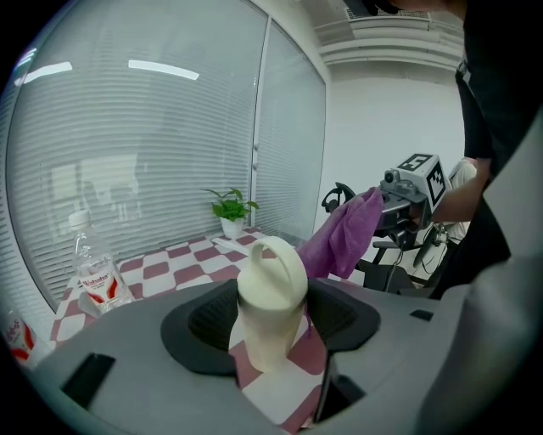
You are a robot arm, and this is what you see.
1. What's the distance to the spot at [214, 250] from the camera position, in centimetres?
44.5 cm
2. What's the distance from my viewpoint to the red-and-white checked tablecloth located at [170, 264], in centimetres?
33.0 cm
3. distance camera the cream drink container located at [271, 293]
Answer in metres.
0.082 m
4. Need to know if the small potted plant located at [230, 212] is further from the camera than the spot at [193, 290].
Yes
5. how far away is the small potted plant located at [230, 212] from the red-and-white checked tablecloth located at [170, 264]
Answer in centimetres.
28.9 cm
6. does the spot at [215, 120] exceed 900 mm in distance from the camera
No
